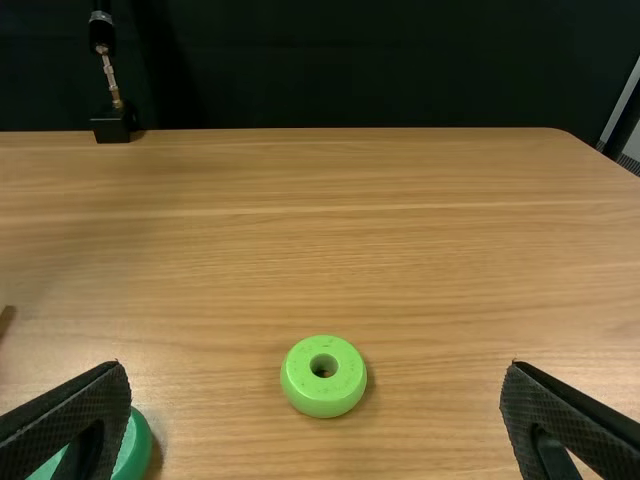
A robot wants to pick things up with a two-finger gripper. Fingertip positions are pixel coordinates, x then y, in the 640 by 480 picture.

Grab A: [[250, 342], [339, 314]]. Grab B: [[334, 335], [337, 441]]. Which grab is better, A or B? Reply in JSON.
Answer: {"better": "B", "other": "misses"}

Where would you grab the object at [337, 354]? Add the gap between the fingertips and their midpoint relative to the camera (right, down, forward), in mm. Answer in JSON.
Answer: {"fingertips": [[265, 377], [381, 386]], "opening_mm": 74, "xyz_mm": [6, 90, 248]}

